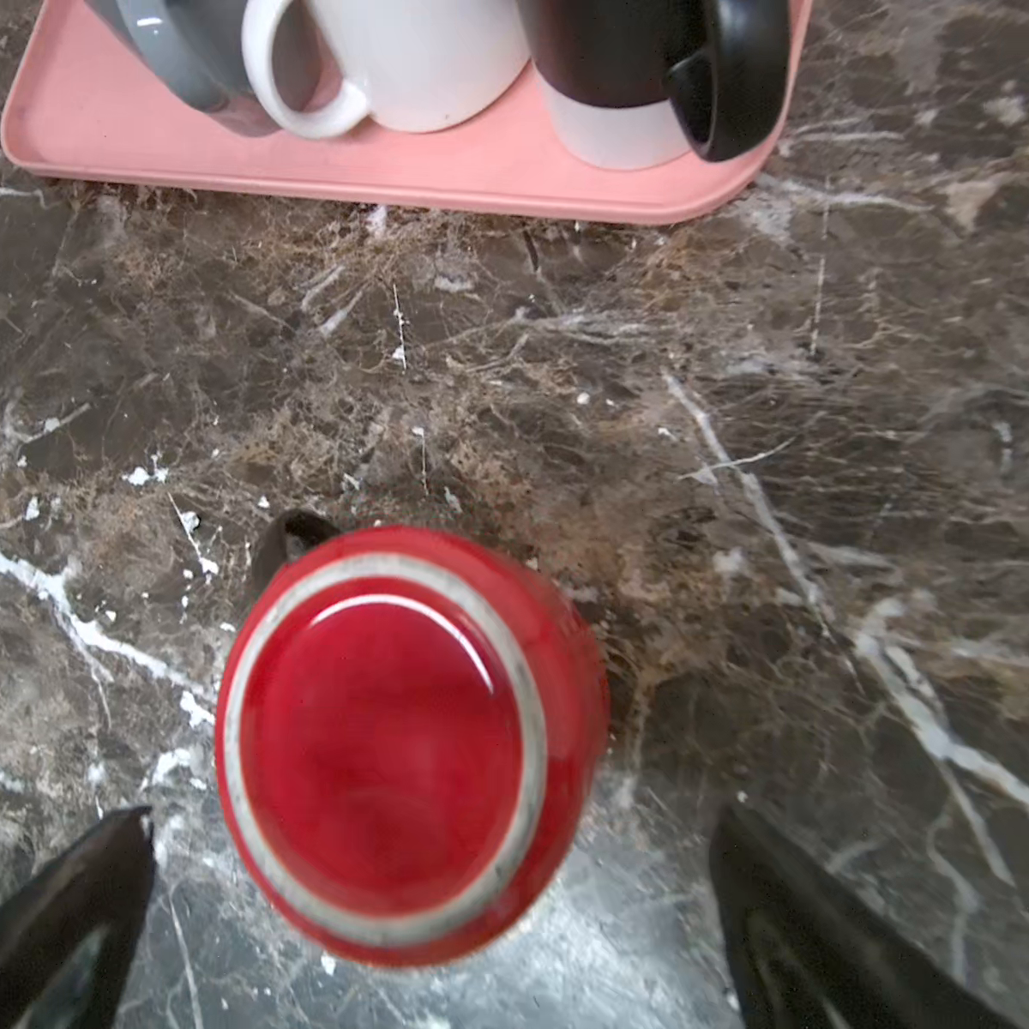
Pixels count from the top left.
Prompt: In this picture, how far from the camera is the pink tray?
(A) 56.8 cm
(B) 23.6 cm
(C) 36.6 cm
Response: (B)

Prompt: Work out whether the red mug or the marble tabletop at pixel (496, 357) is the more distant one.
(A) the red mug
(B) the marble tabletop
Response: (B)

Prompt: I'd like to know the width of the red mug.
(A) 15.0 cm
(B) 7.7 cm
Response: (B)

Prompt: What is the distance between the red mug at pixel (389, 749) and the marble tabletop, measured point to point?
(A) 5.5 cm
(B) 8.8 cm
(C) 3.5 cm
(D) 14.1 cm
Response: (D)

